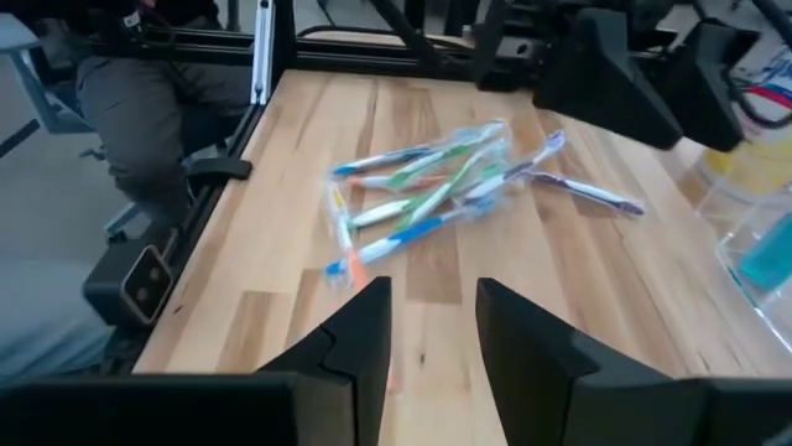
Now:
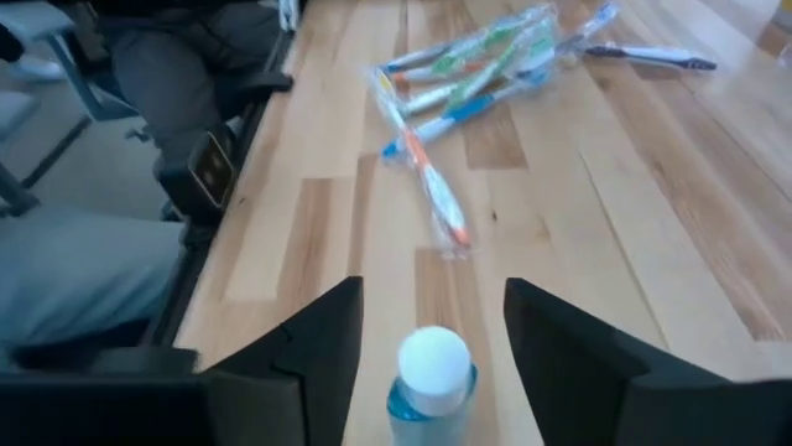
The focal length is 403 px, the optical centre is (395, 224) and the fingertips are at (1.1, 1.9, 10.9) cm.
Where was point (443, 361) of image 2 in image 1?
out of view
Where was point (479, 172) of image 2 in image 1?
[416, 305]
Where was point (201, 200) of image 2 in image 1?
[129, 318]
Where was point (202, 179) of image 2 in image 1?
[134, 298]
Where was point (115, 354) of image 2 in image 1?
out of view
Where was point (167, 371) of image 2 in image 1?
out of view
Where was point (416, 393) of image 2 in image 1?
out of view
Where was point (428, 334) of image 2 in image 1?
out of view
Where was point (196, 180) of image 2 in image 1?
[126, 302]
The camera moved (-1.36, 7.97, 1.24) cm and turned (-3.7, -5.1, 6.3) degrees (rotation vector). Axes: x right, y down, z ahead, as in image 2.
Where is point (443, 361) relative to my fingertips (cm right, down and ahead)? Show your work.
In image 1: out of view, so can't triangulate
Estimated depth ≈ 12.4 cm
Right of the camera = (x − centre x) × depth / focal length = (443 − 395) × 12.4 / 403 = 1.5 cm
Down from the camera = (y − centre y) × depth / focal length = (361 − 224) × 12.4 / 403 = 4.2 cm
Offset = (right, down, depth) − fingertips = (1.5, 4.2, 12.4) − (1.1, 1.9, 10.9) = (0.4, 2.3, 1.5) cm
Would closing now pinch that exact spot? no
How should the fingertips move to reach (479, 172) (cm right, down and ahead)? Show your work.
In image 1: (416, 305)
Lens distortion: small
With the camera's turn undone = (416, 305) rotated by (3.7, 5.1, -6.3) degrees = (459, 274)
Disparity in y = 274 − 172 = 102 px
Pixels from centre = 274 − 224 = 50 px
Depth = (focal length × move down − pixels from centre × move ahead) / disparity = (403 × 7.97 − 50 × 1.24) / 102 = (3211.91 − 62) / 102 = 3149.91 / 102 = 30.9 cm
Right of the camera = (x − centre x) × depth / focal length = (479 − 395) × 30.9 / 403 = 6.4 cm
Down from the camera = (y − centre y) × depth / focal length = (172 − 224) × 30.9 / 403 = -4.0 cm
Offset = (right, down, depth) − fingertips = (6.4, -4.0, 30.9) − (1.1, 1.9, 10.9) = (5.3, -5.9, 20.0) cm
Would closing now pinch that exact spot? no
